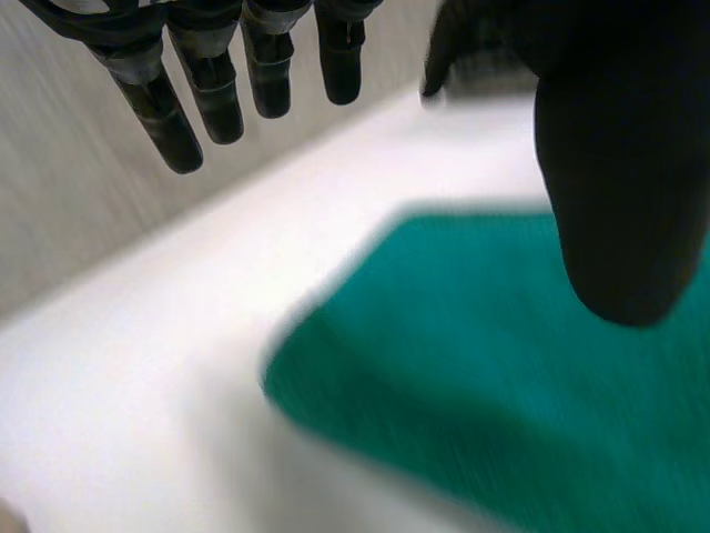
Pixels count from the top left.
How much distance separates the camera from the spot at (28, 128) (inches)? Estimated at 20.4in.
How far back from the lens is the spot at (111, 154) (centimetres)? Estimated at 57.8cm.
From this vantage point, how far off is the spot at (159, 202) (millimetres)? It's 629mm away.
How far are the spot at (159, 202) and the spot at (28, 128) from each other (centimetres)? I get 17.1cm.
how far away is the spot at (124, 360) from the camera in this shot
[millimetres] Around 356mm.
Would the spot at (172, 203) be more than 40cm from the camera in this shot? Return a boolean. True
